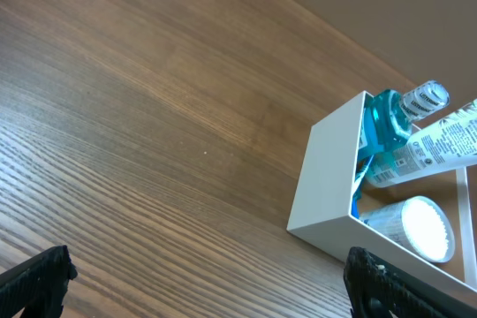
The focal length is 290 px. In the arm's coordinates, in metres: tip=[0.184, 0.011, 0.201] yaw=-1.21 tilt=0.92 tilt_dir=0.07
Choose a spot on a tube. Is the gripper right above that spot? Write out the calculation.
Tube: pixel (449, 146)
Spot straight below the gripper: (128, 275)
Offset right in the image ≈ 0.331 m
Offset up in the image ≈ 0.141 m
Image right, in the arm's axes = (cos(yaw), sin(yaw)) = (cos(-1.21), sin(-1.21)) = (0.353, -0.936)
Image up, in the arm's axes = (-sin(yaw), cos(yaw)) = (0.936, 0.353)
Move = offset right × image right + offset up × image up = 0.331 × (0.353, -0.936) + 0.141 × (0.936, 0.353) = (0.249, -0.260) m
Target = tip + move = (0.184, 0.011) + (0.249, -0.260) = (0.433, -0.249) m
Length of the move = √(0.249² + (-0.260)²) = 0.360 m
Lined up (within 0.02 m)? 0.360 ≥ 0.02, so no
